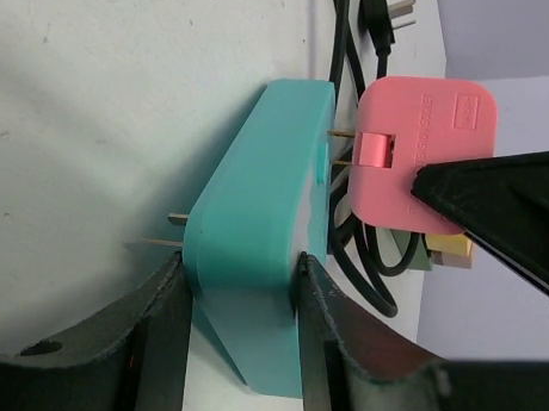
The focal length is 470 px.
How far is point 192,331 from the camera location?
0.608ft

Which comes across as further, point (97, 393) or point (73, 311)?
point (73, 311)

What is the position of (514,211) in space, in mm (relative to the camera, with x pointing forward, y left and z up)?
(182, -93, -2)

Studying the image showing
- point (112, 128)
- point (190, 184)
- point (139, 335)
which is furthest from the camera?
point (190, 184)

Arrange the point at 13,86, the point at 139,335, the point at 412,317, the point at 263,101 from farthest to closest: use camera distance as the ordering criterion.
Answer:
1. the point at 412,317
2. the point at 263,101
3. the point at 13,86
4. the point at 139,335

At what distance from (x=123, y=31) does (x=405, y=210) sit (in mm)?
129

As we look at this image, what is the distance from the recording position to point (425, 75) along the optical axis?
622mm

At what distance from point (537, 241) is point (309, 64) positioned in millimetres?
159

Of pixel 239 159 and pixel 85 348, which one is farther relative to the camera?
pixel 239 159

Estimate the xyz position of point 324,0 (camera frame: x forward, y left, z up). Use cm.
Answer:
(29.3, -3.1, 12.9)

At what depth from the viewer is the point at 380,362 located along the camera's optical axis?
68 millimetres

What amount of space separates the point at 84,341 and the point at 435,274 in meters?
0.753

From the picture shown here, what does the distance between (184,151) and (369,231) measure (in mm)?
172

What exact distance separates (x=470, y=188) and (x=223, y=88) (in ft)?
0.357

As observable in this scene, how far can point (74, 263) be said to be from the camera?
0.132 metres

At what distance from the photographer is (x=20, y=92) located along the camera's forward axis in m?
0.115

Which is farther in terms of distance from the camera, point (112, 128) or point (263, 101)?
point (263, 101)

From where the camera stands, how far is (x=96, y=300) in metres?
0.140

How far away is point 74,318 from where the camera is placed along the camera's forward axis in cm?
13.3

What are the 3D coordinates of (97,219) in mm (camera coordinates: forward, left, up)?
(139, 53, -4)

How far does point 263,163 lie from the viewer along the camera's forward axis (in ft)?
0.502

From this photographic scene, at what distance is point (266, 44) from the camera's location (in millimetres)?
228

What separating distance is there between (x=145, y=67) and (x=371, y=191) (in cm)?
10.4
